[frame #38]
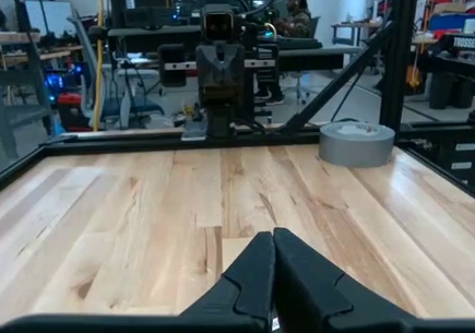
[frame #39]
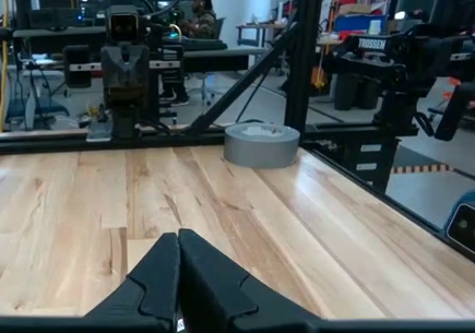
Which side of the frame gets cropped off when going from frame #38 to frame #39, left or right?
Left.

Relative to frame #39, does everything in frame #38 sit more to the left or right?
Right.

